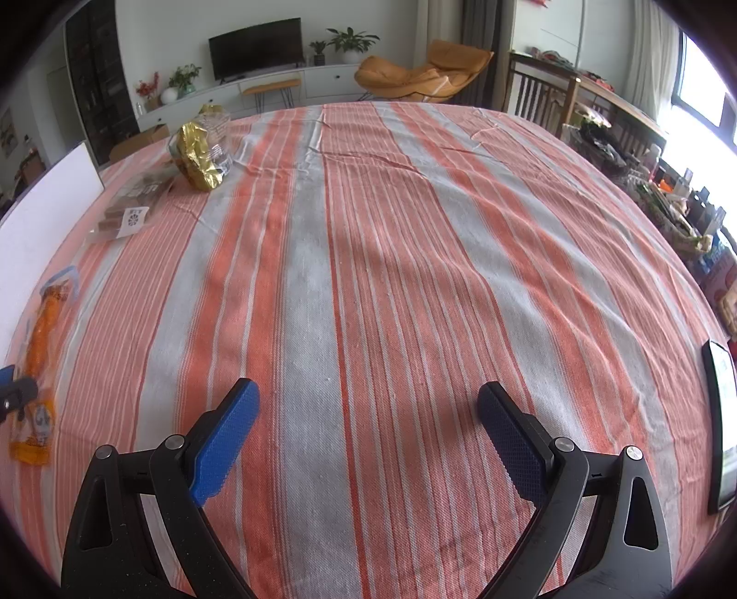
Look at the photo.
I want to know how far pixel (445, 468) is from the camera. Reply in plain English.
Roughly 9.5 cm from the viewpoint.

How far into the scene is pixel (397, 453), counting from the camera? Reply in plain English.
10.0 cm or so.

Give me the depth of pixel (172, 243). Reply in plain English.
The camera is 18.1 cm from pixel (172, 243).

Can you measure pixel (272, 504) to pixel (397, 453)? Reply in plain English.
I get 5.4 cm.

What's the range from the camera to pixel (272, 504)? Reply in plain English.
About 8.6 cm.

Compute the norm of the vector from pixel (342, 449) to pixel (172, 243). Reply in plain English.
That's roughly 19.2 cm.

